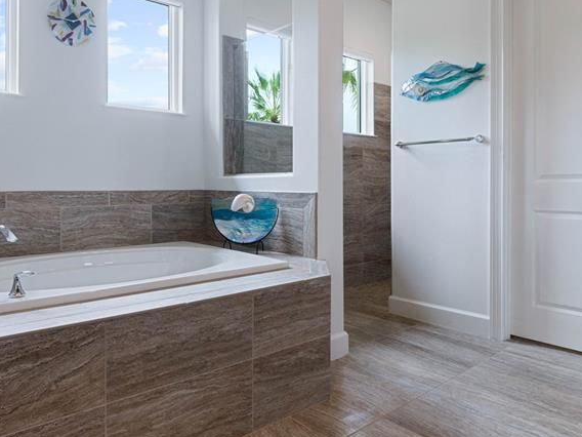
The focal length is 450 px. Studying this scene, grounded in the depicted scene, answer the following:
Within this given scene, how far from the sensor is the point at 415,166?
314 centimetres

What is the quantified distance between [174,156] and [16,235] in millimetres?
1061

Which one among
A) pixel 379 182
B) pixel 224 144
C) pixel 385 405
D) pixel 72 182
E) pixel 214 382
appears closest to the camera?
pixel 214 382

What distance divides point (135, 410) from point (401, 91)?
8.59 feet

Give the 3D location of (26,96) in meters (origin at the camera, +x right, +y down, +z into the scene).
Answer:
(-1.43, -0.66, 2.31)

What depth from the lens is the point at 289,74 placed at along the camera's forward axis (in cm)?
255

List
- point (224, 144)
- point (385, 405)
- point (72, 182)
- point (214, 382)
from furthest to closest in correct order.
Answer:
point (224, 144) > point (72, 182) > point (385, 405) > point (214, 382)

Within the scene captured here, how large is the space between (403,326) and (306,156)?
136 centimetres

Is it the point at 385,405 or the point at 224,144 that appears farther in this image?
the point at 224,144

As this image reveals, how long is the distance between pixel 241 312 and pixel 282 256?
2.54ft

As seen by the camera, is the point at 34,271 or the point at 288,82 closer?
the point at 34,271

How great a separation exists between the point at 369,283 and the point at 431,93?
192cm

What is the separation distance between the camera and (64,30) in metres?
2.42

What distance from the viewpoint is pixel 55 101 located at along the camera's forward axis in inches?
95.3

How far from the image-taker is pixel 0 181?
226 centimetres

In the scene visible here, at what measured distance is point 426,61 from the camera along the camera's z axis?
9.92 ft

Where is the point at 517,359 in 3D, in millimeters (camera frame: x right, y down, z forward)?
(1182, 734, 2503)

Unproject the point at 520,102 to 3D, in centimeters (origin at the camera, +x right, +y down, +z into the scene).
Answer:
(134, -69, 274)

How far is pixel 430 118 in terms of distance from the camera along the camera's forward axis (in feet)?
9.93

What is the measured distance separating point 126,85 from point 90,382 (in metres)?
2.07

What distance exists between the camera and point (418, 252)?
315 cm

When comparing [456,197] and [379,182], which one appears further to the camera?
[379,182]

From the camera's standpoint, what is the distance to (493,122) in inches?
107
